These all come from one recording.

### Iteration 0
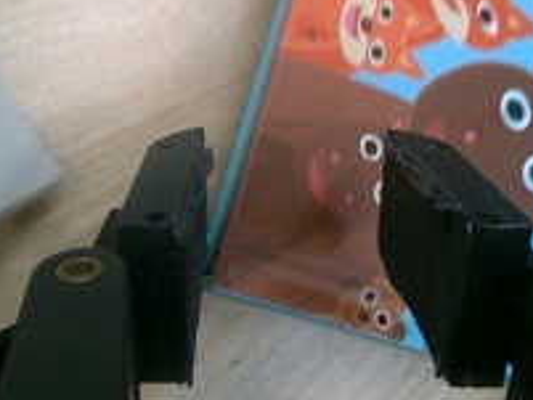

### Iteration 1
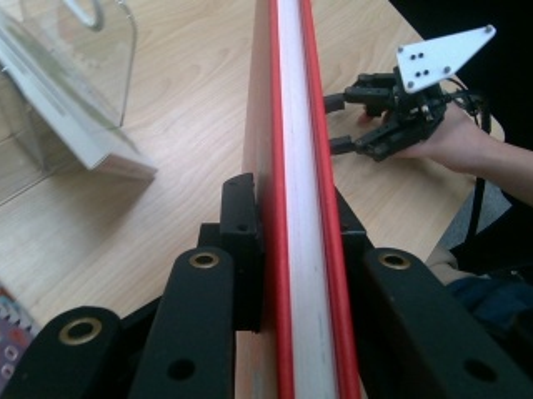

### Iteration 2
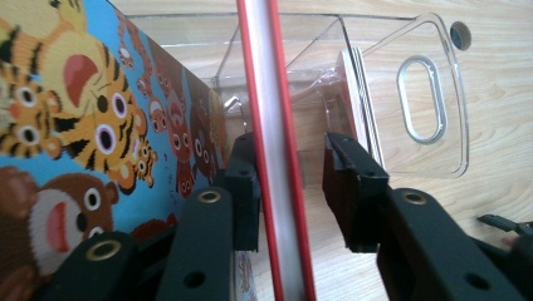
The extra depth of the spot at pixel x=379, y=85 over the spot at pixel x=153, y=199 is 27.7 centimetres.
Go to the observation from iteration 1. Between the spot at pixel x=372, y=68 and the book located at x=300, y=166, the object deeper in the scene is the spot at pixel x=372, y=68.
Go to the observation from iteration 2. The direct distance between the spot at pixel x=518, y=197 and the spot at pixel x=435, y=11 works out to 34.3 centimetres.
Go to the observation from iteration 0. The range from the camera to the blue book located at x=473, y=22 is 13.5 centimetres.
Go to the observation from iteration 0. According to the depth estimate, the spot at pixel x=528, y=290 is 7.4 centimetres from the camera.
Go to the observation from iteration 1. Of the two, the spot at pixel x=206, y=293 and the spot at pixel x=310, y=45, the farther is the spot at pixel x=310, y=45.
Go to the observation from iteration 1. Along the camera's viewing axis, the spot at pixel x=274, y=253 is 7.4 centimetres out.
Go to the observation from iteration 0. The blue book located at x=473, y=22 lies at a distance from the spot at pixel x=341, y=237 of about 6.2 centimetres.
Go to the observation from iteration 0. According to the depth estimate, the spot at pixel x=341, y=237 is 11.7 centimetres from the camera.
